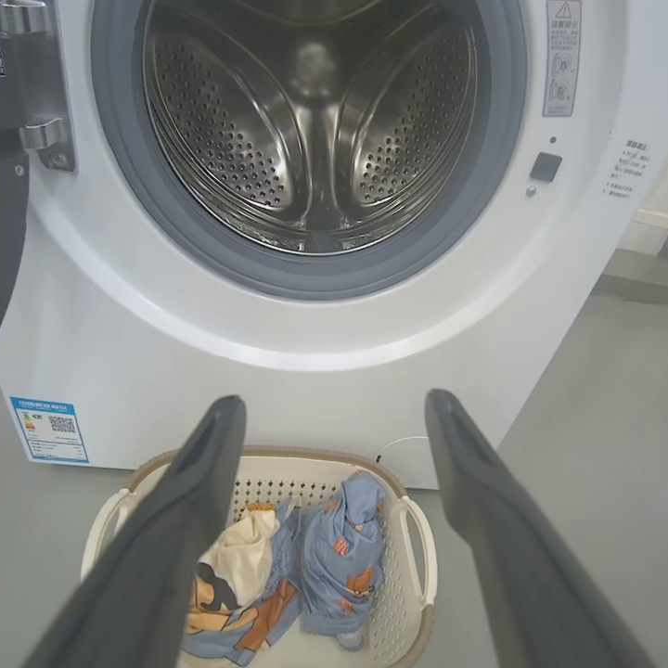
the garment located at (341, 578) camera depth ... 17 inches
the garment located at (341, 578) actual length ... 6 inches
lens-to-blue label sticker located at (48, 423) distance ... 20 inches
